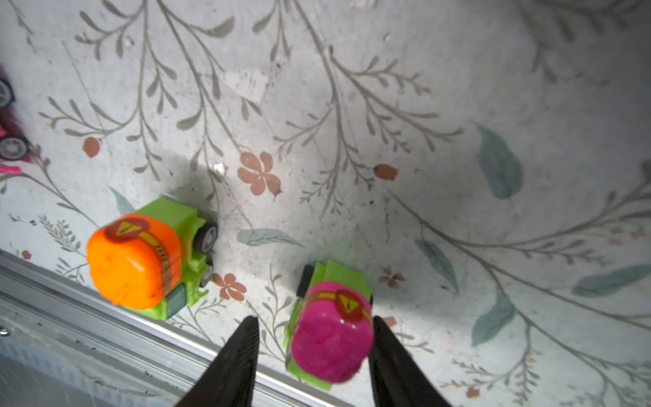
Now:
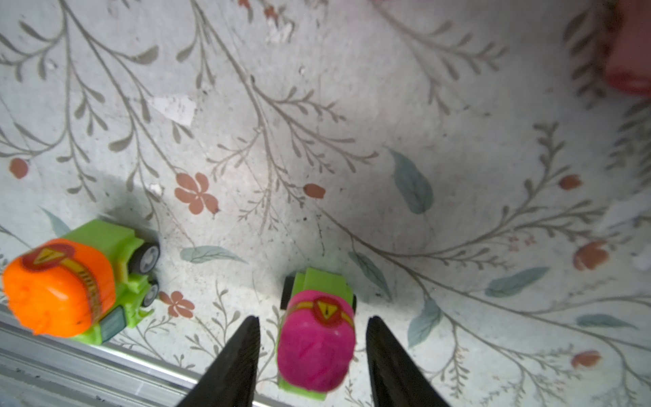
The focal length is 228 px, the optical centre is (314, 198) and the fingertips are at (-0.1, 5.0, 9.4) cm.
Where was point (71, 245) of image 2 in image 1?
[146, 219]
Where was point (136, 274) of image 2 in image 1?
[199, 253]
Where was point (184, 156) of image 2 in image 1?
[250, 135]
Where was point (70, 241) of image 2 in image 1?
[144, 216]
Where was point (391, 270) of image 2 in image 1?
[462, 261]
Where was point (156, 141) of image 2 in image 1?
[223, 118]
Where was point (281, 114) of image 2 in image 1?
[358, 87]
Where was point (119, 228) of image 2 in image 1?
[184, 207]
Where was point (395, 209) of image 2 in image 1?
[476, 193]
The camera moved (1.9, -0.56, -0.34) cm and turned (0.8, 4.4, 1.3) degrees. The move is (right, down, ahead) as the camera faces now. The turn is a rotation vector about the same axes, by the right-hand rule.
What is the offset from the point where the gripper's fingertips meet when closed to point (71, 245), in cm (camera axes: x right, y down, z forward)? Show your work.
Match in image 1: (146, 219)
Lens distortion: small
Corrected for the turn = (146, 219) rotated by (-0.8, -4.4, -1.3) degrees = (118, 228)
Parallax in x = 118 - 71 = 47 px
Pixels from centre = 118 - 314 = -196 px
Depth = (focal length * move right - pixels from centre * move ahead) / parallax = (228 * 1.9 - (-196) * (-0.34)) / 47 = (433.2 - 66.64) / 47 = 366.56 / 47 = 7.8 cm
Right of the camera = (x - centre x) * depth / focal length = (71 - 314) * 7.8 / 228 = -8.3 cm
Down from the camera = (y - centre y) * depth / focal length = (245 - 198) * 7.8 / 228 = 1.6 cm
Offset = (right, down, depth) - fingertips = (-8.3, 1.6, 7.8) - (-0.1, 5.0, 9.4) = (-8.2, -3.4, -1.6) cm
Between the fingers? no
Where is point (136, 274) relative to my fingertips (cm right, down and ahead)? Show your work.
Match in image 1: (199, 253)
Lens distortion: small
Corrected for the turn = (199, 253) rotated by (-0.8, -4.4, -1.3) degrees = (177, 262)
Parallax in x = 177 - 136 = 41 px
Pixels from centre = 177 - 314 = -137 px
Depth = (focal length * move right - pixels from centre * move ahead) / parallax = (228 * 1.9 - (-137) * (-0.34)) / 41 = (433.2 - 46.58) / 41 = 386.62 / 41 = 9.4 cm
Right of the camera ≈ -7.3 cm
Down from the camera ≈ 2.9 cm
Offset = (right, down, depth) - fingertips = (-7.3, 2.9, 9.4) - (-0.1, 5.0, 9.4) = (-7.2, -2.1, 0.0) cm
Between the fingers? no
